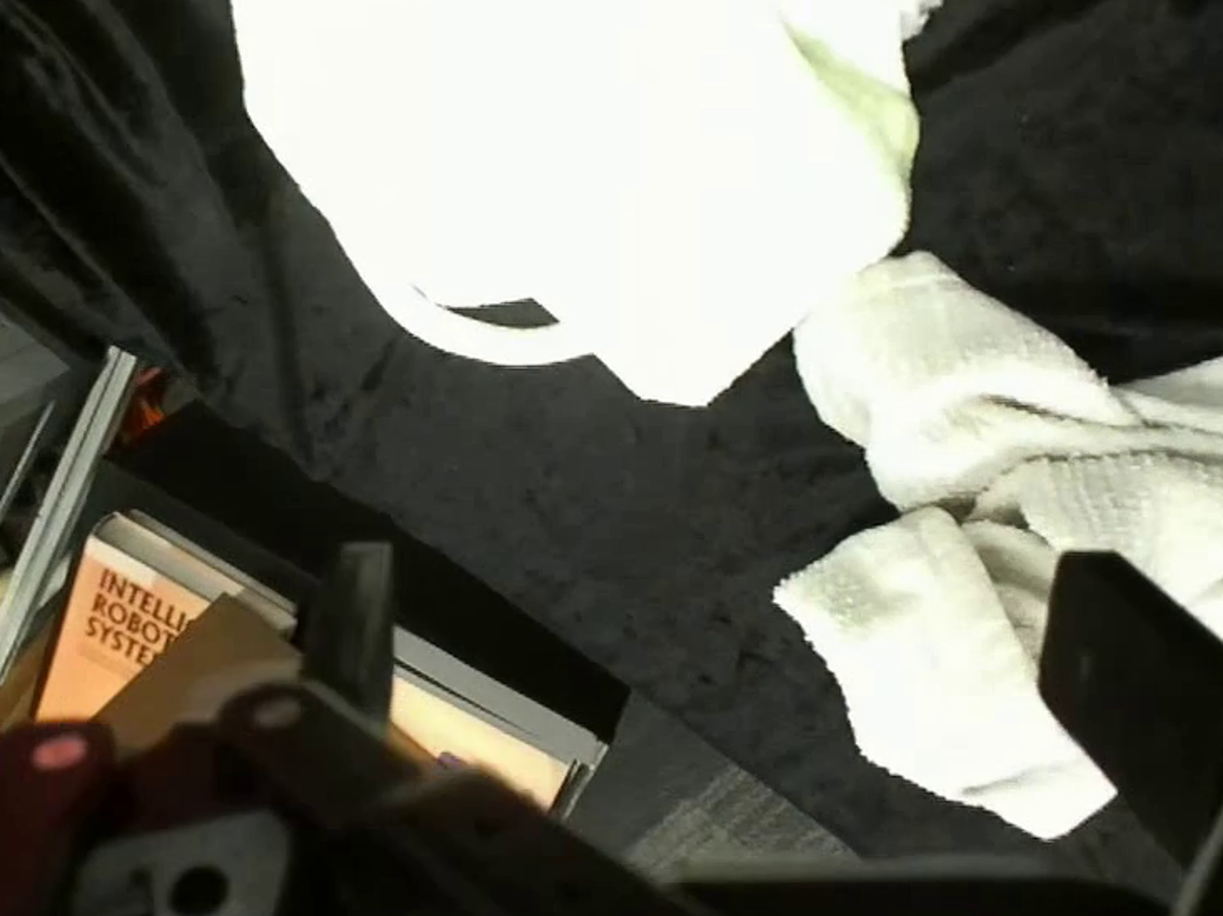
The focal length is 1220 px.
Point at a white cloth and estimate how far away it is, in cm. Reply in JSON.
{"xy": [579, 9], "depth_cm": 34.8}
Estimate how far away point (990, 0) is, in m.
0.364
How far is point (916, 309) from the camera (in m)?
0.371
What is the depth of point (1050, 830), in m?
0.412
